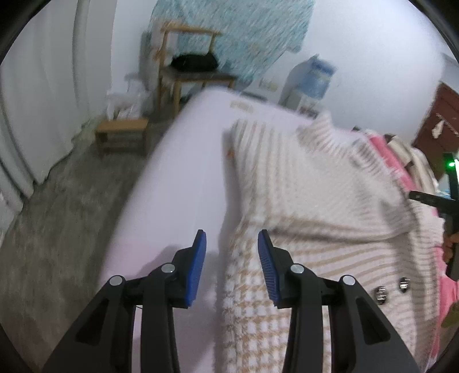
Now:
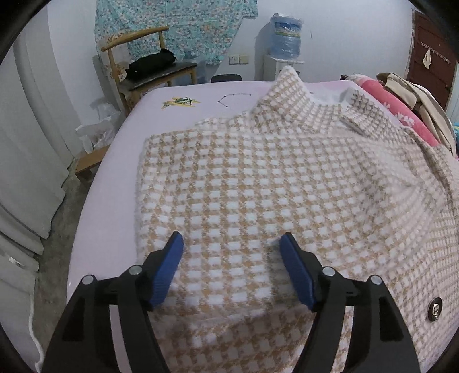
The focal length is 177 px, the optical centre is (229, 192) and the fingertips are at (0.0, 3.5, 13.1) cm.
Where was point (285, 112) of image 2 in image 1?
[318, 141]
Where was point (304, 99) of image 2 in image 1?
[330, 137]
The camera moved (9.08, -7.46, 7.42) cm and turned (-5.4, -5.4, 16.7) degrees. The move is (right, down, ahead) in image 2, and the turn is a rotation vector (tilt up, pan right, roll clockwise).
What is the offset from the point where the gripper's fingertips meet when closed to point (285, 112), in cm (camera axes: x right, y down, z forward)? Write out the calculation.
Same point in image 1: (318, 141)
Lens distortion: too large to triangulate
Estimated depth: about 20.3 cm
Right of the camera: about 7.2 cm
Down from the camera: about -10.4 cm
From the fingertips = (right, down, depth) - fingertips = (7.2, -10.4, 20.3) - (0.0, 3.5, 13.1) = (7.2, -13.9, 7.2) cm
Would closing now pinch that exact spot? no
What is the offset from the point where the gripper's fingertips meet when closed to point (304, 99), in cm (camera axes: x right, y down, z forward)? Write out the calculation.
Same point in image 1: (330, 137)
Lens distortion: too large to triangulate
Estimated depth: about 22.2 cm
Right of the camera: about 11.3 cm
Down from the camera: about -14.1 cm
From the fingertips = (right, down, depth) - fingertips = (11.3, -14.1, 22.2) - (0.0, 3.5, 13.1) = (11.3, -17.6, 9.1) cm
Would closing now pinch that exact spot? no
